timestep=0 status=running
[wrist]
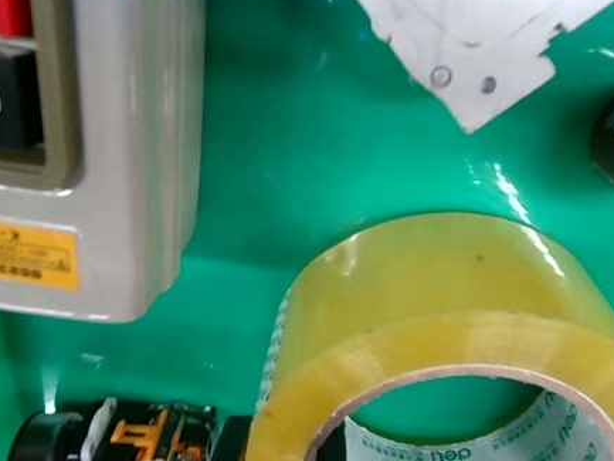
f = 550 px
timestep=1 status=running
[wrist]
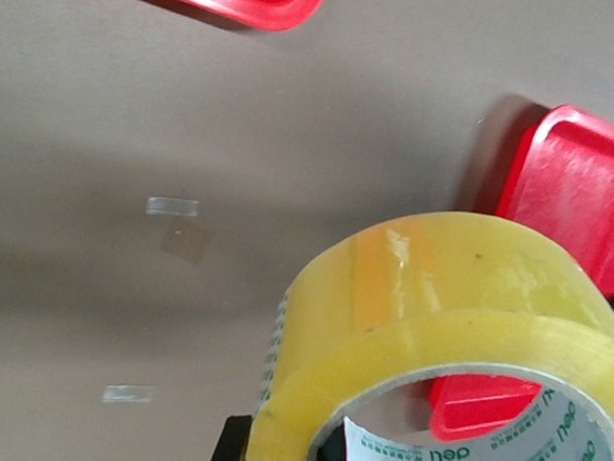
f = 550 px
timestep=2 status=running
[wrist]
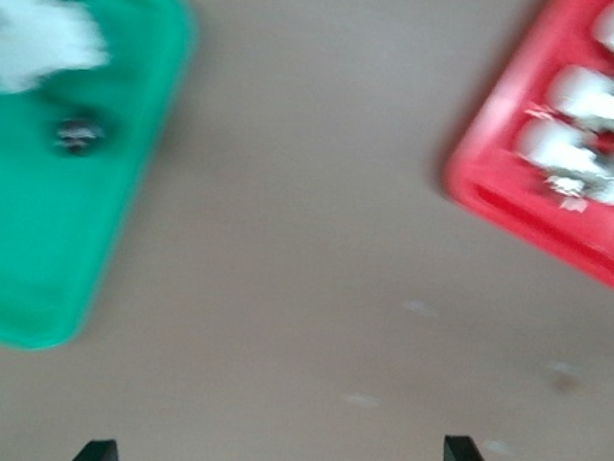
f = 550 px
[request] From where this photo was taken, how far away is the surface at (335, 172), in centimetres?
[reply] 50 cm
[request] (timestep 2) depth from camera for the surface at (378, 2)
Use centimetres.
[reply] 44 cm
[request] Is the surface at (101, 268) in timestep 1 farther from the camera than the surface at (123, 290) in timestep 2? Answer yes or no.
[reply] no
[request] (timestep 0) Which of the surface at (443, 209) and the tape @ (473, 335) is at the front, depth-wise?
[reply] the tape @ (473, 335)
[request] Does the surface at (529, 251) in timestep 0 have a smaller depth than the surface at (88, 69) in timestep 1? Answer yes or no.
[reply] yes
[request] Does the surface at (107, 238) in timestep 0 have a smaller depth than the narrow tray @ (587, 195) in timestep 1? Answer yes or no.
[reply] yes
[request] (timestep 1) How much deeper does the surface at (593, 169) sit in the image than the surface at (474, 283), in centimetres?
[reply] 45 cm
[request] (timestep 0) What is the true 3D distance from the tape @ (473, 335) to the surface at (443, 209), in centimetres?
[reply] 6 cm
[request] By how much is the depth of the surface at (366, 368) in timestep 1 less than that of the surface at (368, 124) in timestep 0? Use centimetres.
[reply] 3 cm
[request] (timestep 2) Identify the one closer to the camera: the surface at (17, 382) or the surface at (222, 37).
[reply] the surface at (222, 37)
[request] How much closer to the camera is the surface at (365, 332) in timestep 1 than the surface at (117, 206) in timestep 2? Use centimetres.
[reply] 34 cm
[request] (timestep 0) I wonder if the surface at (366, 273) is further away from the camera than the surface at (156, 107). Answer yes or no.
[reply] yes
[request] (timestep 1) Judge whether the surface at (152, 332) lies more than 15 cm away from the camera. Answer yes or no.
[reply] yes
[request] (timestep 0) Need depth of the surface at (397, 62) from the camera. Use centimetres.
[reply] 14 cm
